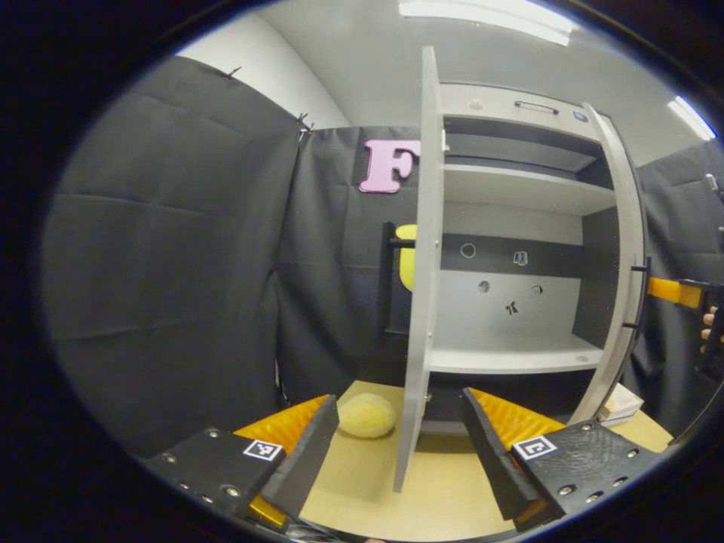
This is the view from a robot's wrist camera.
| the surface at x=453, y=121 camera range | 45 cm |
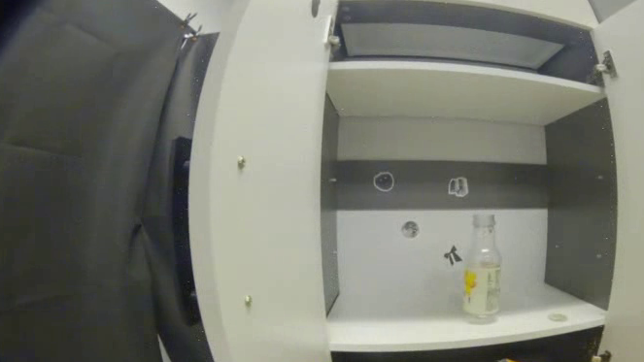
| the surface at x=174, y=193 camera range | 77 cm |
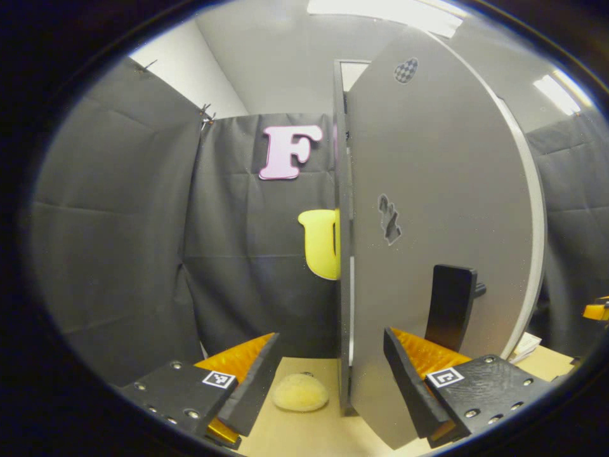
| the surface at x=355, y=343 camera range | 31 cm |
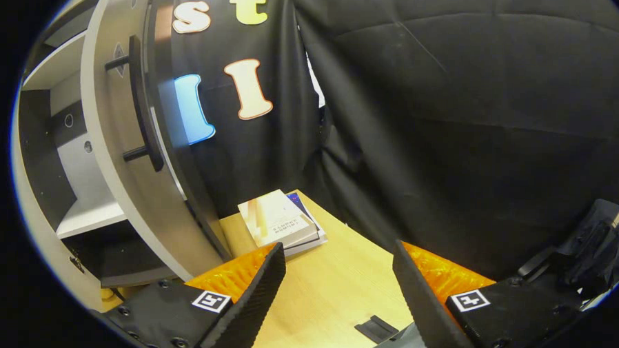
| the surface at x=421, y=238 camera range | 76 cm |
